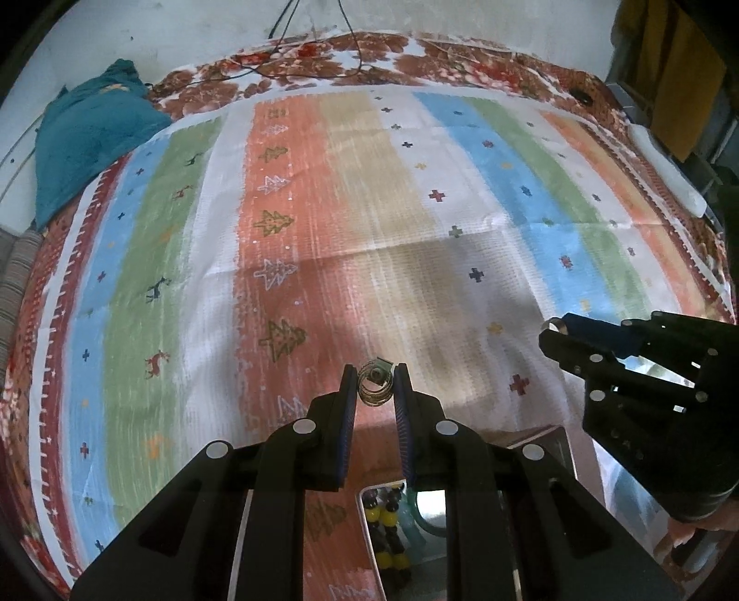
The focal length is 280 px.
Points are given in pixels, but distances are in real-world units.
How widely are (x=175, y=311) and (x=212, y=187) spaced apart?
18.2 cm

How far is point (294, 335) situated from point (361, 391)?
0.432 feet

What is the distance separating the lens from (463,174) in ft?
1.12

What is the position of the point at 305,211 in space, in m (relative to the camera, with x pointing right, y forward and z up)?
(-0.078, 0.299, 0.104)

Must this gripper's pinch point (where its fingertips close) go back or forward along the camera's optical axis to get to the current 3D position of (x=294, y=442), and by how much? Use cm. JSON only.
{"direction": "back", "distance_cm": 5.9}

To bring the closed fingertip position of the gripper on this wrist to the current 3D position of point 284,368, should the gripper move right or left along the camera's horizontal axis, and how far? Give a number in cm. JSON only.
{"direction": "left", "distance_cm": 7.3}

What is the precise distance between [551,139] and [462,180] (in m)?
0.34

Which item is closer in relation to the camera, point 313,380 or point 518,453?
point 518,453

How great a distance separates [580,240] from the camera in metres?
0.31

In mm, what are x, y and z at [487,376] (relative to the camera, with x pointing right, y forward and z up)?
(99, 229, -62)

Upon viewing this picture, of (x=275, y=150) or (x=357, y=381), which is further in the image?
(x=275, y=150)

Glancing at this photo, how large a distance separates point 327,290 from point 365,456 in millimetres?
147

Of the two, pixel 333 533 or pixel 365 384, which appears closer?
pixel 365 384

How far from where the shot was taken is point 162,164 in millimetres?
345

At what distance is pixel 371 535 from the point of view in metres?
0.15

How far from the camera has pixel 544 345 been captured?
148 millimetres

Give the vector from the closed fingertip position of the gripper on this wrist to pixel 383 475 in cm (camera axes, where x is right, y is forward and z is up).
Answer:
(0.7, 5.8, -9.5)

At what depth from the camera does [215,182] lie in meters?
0.32

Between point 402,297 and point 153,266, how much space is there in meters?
0.29

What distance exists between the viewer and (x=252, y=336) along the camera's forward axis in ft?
0.75

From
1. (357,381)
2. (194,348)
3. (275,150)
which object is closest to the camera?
(357,381)

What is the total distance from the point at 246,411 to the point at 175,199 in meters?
0.31

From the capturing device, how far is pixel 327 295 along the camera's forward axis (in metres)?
0.25

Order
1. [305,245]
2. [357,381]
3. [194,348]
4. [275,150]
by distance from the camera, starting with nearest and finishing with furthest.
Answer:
[357,381]
[194,348]
[305,245]
[275,150]

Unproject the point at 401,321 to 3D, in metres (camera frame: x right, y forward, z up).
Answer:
(0.024, 0.248, -0.015)

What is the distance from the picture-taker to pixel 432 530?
0.17 meters

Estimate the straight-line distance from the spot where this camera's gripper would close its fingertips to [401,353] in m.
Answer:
0.11
